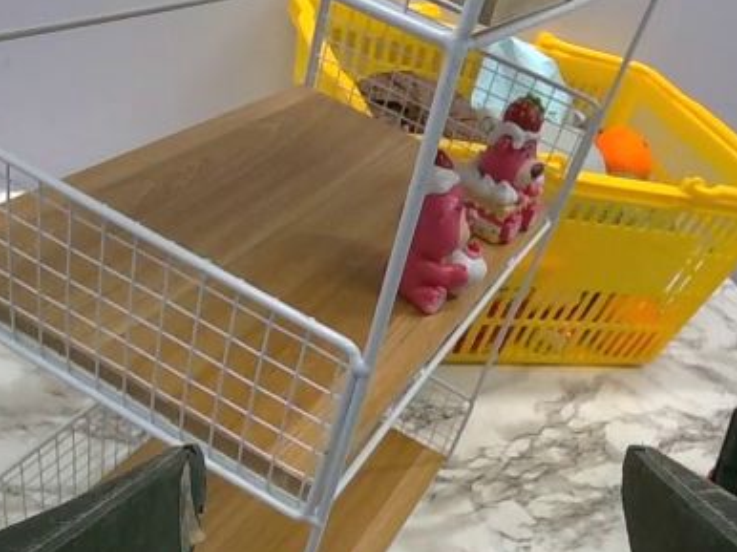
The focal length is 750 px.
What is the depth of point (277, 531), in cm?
52.1
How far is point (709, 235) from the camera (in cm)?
69.6
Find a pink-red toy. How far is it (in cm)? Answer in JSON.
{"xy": [503, 186], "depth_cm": 40.1}
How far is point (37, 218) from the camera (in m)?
0.318
